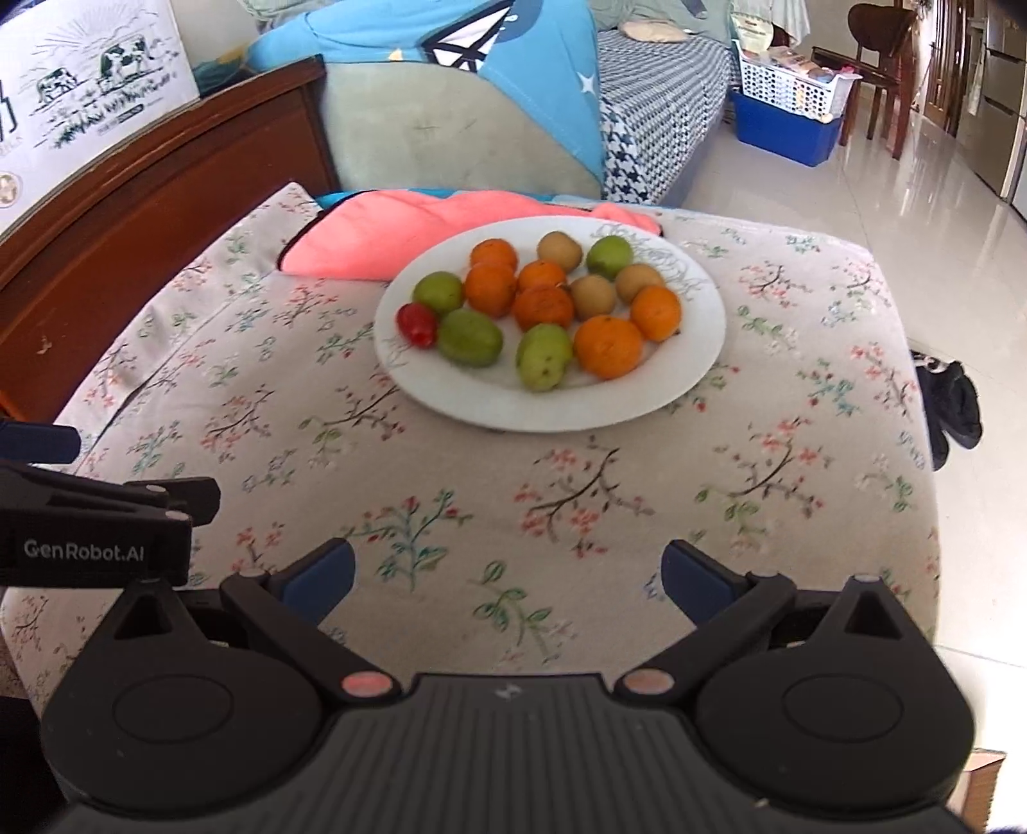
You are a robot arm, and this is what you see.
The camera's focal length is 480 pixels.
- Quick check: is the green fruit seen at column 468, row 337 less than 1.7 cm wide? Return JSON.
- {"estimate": false}
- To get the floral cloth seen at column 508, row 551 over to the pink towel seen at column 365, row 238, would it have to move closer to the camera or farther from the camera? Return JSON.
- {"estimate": "farther"}
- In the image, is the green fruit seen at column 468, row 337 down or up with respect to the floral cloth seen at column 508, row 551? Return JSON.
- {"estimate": "up"}
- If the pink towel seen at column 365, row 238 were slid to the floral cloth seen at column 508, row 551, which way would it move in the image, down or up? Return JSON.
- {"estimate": "down"}
